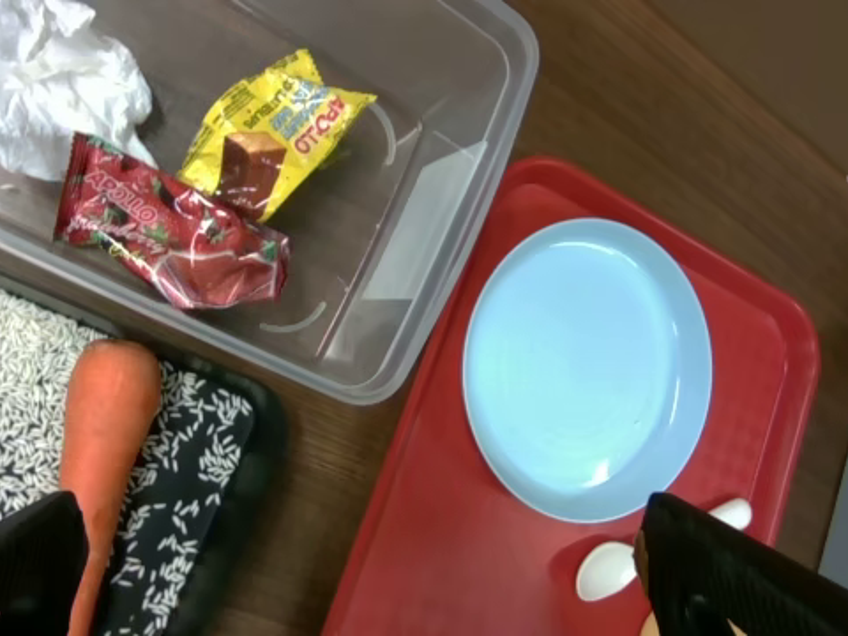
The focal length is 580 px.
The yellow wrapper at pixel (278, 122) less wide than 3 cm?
no

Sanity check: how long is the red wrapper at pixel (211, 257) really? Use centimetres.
Roughly 10.6 cm.

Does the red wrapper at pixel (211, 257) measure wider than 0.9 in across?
yes

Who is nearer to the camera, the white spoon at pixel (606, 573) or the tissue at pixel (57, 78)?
Going with the tissue.

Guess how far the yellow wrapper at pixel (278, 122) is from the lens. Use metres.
About 0.275 m from the camera.

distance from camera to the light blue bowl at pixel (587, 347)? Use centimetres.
Somewhere near 37.1 cm.

